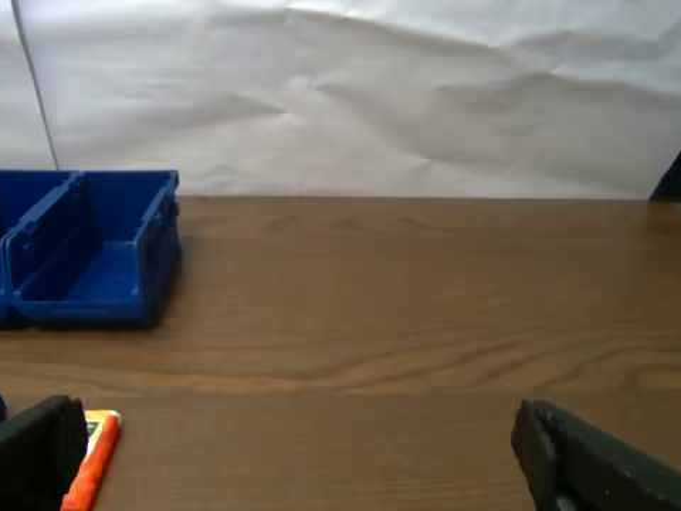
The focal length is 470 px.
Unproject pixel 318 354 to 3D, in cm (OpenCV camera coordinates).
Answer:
(-1.7, 7.5, 35.4)

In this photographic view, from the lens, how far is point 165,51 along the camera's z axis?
1.628 feet

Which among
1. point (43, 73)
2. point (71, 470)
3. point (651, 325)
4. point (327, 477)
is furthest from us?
point (43, 73)

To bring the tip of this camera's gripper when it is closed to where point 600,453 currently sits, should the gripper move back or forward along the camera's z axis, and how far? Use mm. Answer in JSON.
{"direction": "back", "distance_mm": 24}

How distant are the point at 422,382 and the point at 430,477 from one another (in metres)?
0.08

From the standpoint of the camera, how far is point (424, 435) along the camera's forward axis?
0.30 metres

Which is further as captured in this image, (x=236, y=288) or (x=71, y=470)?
(x=236, y=288)

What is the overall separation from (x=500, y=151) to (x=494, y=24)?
0.15 m

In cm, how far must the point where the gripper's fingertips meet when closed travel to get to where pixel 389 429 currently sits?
21.7

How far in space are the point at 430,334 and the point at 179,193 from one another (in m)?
0.38

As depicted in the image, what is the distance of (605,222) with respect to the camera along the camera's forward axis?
59.6 cm

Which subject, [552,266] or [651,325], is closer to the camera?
[651,325]

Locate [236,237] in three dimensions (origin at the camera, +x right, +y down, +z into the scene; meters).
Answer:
(-0.116, -0.019, 0.506)

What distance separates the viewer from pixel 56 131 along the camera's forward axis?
524mm

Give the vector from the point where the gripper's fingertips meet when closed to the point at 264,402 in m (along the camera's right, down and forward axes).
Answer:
(-0.044, 0.067, 0.209)

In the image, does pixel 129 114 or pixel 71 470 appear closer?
pixel 71 470

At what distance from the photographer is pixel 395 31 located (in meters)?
0.52

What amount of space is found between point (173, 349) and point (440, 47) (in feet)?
1.41

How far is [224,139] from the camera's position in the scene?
1.814ft

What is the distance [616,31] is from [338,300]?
1.432ft

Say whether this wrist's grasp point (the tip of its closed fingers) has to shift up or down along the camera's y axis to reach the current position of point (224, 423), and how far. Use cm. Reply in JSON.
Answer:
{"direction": "down", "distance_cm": 7.6}

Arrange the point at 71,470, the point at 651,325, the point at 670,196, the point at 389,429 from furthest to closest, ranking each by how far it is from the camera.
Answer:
the point at 670,196
the point at 651,325
the point at 389,429
the point at 71,470

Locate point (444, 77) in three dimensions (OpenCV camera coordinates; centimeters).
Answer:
(11.9, -20.5, 54.7)

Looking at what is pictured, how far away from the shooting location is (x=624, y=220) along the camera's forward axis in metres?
0.60

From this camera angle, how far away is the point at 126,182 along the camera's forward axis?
442 millimetres

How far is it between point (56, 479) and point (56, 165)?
1.862ft

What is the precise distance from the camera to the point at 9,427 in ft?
0.24
